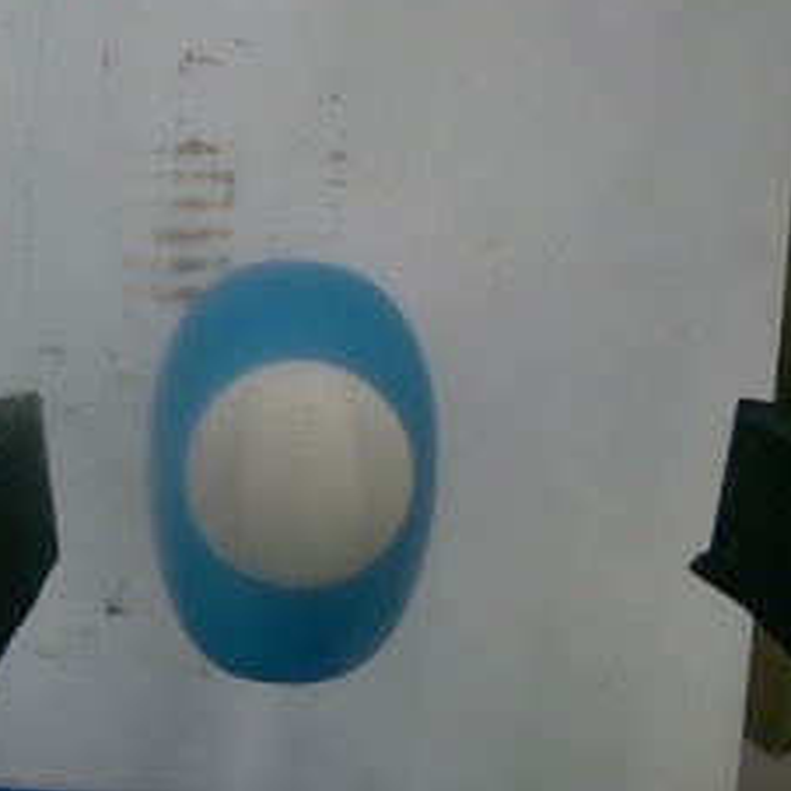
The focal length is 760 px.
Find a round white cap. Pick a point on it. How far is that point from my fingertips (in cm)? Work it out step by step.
Where the fingertips would meet: pixel (370, 425), depth: about 11.4 cm
Round white cap: pixel (299, 477), depth: about 10.1 cm
Forward = object depth - fingertip depth = 10.1 - 11.4 = -1.3 cm
Right of the fingertips: about -1.0 cm
Down from the fingertips: about 0.6 cm
Total distance = sqrt(forward^2 + right^2 + down^2) = sqrt((-1.3)^2 + (-1.0)^2 + 0.6^2) = 1.7 cm
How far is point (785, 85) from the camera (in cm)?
30.2
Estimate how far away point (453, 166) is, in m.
0.297
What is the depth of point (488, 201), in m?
0.298
